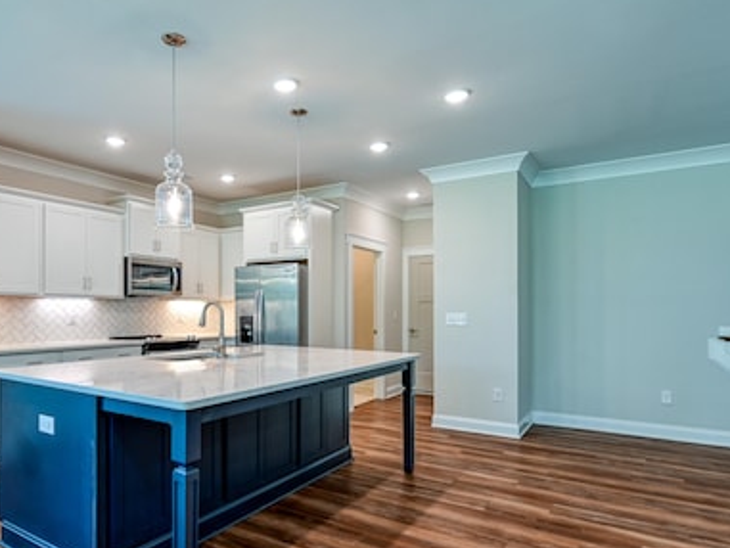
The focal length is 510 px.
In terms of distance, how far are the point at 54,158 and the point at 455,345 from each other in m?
4.40

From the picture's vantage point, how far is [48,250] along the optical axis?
4284mm

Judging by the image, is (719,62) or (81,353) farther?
(81,353)

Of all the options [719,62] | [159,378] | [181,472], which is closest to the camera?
[181,472]

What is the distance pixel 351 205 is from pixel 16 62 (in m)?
4.00

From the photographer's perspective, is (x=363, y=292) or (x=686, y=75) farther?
(x=363, y=292)

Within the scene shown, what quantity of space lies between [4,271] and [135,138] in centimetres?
160

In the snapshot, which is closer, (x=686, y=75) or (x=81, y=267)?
(x=686, y=75)

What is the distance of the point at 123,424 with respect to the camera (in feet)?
6.95

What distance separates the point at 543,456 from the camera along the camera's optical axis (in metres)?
4.50

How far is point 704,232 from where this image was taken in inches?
210

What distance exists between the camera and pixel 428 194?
6.76 meters

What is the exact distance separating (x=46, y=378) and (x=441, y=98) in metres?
3.07

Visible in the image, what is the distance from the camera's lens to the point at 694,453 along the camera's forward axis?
487cm

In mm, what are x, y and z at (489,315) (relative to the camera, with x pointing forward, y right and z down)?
(5271, 1159, 425)

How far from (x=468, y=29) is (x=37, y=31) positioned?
226cm

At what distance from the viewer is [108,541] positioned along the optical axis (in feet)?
6.68

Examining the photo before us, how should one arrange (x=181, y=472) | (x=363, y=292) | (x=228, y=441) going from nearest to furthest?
(x=181, y=472) < (x=228, y=441) < (x=363, y=292)

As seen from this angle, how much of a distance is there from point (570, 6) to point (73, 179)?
448 cm

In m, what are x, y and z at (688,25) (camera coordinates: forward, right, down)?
(3.02, 1.60, -1.25)

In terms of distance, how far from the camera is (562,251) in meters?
5.84

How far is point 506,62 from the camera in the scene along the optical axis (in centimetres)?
329

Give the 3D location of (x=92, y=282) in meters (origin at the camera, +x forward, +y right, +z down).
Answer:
(4.67, -2.72, 0.09)
